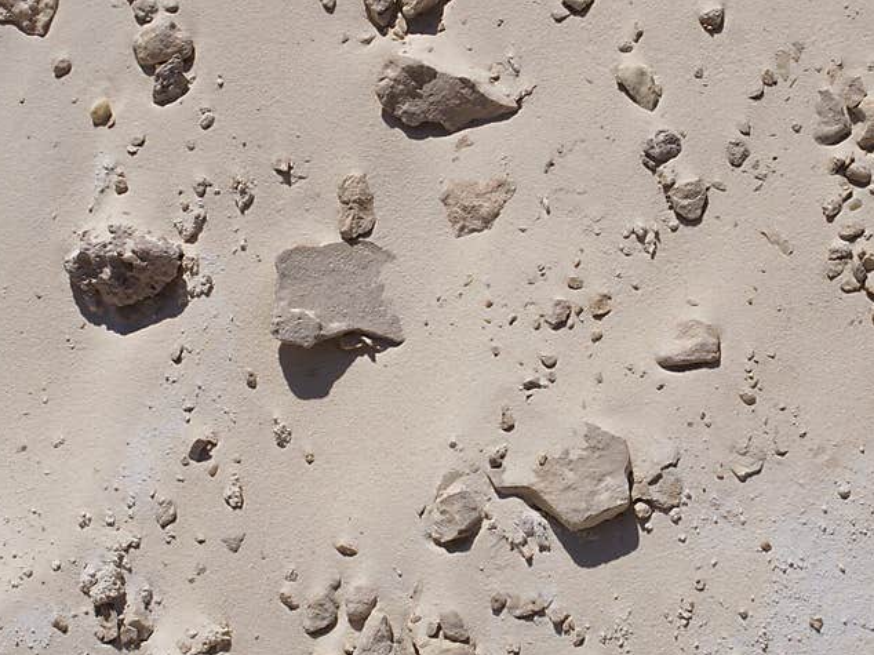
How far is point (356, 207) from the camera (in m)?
2.554
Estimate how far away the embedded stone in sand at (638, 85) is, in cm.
256.4
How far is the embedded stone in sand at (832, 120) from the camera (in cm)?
254.9
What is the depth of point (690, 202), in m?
2.529
